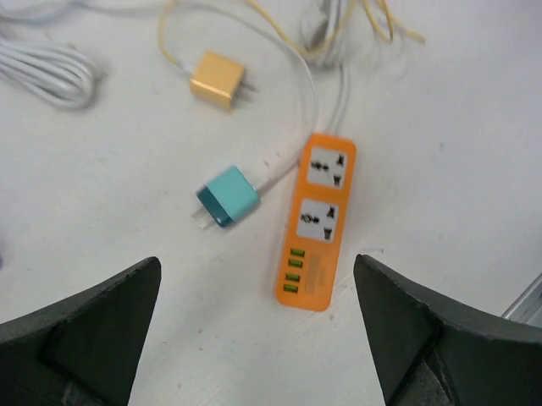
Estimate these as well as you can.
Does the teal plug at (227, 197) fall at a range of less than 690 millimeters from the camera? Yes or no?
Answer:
Yes.
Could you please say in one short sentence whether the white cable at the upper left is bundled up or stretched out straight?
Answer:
The white cable at the upper left is bundled up.
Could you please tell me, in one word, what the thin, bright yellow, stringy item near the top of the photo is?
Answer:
Cable
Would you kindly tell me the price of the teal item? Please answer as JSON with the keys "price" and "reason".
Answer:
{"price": null, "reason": "The price can't be told from the photo."}
